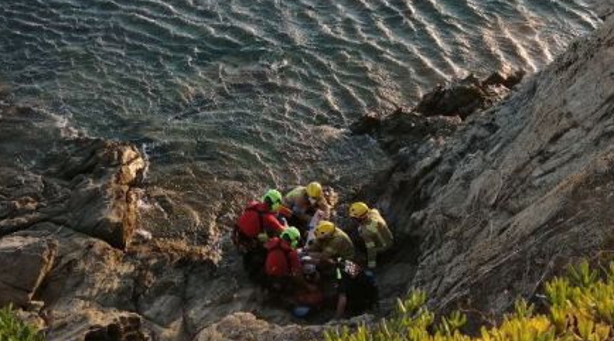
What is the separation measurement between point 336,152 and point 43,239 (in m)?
7.49

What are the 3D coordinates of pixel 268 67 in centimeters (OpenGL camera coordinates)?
(-113, 299, -2217)

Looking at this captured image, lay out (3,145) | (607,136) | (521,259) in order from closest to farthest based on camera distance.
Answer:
1. (521,259)
2. (607,136)
3. (3,145)

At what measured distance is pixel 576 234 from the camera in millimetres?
10066

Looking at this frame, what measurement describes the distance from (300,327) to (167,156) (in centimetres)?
882

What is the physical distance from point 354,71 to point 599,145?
34.3 feet

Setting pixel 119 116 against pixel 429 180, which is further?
pixel 119 116

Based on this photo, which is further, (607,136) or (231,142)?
(231,142)

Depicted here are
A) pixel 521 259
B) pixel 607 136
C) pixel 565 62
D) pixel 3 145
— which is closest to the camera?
pixel 521 259

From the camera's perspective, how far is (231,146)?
64.4ft

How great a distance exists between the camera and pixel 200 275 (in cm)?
1559

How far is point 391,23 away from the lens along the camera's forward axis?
24.3 metres

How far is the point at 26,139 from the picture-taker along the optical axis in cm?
1939

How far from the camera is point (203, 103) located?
20.8 m

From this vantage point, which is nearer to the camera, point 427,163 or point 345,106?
point 427,163

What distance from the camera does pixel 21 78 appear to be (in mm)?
21140

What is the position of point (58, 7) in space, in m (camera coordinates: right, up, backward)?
(-7.66, 5.03, -23.69)

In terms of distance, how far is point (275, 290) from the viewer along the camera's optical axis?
14.9 metres

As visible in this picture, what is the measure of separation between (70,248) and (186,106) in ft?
19.6

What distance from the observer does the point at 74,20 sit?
2324 centimetres

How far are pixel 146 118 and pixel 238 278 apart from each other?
6561 mm

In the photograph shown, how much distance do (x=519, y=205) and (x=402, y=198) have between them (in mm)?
4524

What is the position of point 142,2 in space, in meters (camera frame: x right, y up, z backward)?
(-5.23, 5.35, -24.30)
